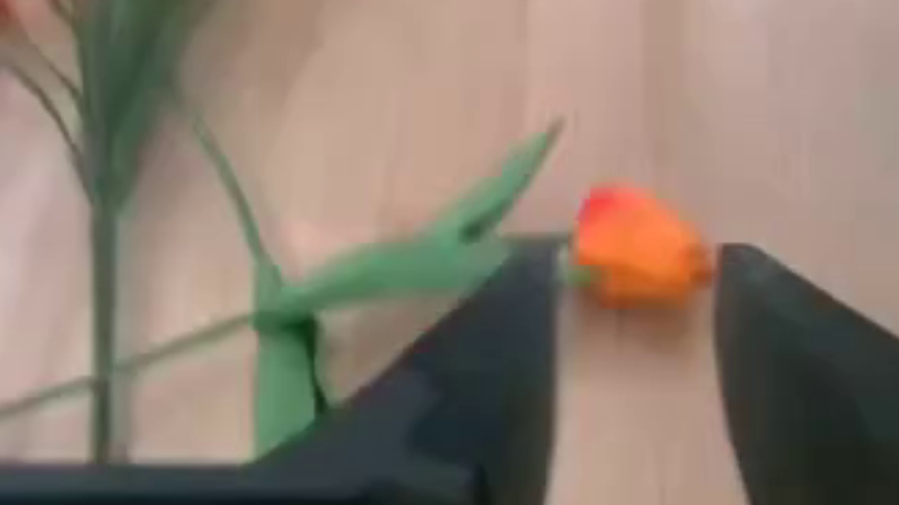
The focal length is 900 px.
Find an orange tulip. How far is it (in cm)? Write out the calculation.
Pixel: (641, 255)
Edge pixels: (572, 245), (701, 245)
Apparent size = 701 - 572 = 129 px
True size ≈ 3.8 cm
Distance from the camera = focal length · true size / apparent size = 900 · 3.8 / 129 = 26.5 cm
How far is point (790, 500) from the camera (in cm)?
8.1
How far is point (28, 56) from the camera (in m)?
0.369
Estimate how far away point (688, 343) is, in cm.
27.4
